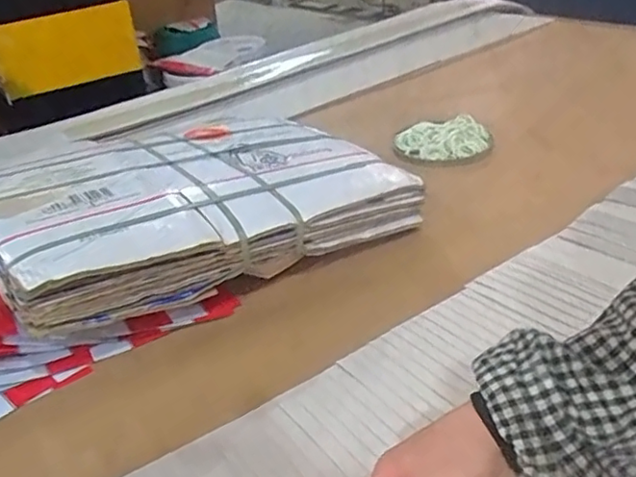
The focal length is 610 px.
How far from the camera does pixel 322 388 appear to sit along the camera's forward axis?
22.43 inches

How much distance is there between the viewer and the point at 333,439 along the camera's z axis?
0.52 metres

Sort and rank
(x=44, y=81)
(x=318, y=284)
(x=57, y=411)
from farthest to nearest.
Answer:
(x=44, y=81), (x=318, y=284), (x=57, y=411)

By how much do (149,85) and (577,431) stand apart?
184.7cm

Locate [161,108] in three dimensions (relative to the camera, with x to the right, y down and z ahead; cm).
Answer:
(-31.3, -26.1, 119.1)

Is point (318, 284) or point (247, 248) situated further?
point (318, 284)

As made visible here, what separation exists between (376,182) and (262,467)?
0.40 m

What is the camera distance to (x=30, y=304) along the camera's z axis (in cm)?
51.9

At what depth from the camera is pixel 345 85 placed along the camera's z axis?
53.93 inches

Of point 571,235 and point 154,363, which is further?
point 571,235

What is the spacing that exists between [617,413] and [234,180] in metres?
0.48

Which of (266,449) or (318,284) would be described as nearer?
(266,449)

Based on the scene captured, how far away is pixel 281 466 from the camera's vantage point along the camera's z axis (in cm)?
49.2

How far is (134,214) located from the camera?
2.050 ft

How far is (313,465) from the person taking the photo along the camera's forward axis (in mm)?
493

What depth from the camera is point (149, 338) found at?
2.126 ft

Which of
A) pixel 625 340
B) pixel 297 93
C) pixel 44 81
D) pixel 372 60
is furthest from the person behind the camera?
pixel 44 81

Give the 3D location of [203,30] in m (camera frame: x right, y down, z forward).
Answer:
(-0.433, -0.787, 2.263)

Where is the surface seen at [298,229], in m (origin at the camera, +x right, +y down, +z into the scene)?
(-0.022, -0.010, 0.680)

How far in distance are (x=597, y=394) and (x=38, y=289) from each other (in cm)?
43.4

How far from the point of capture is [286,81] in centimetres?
135.8

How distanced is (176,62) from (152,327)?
1618 mm

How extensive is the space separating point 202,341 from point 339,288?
180 millimetres
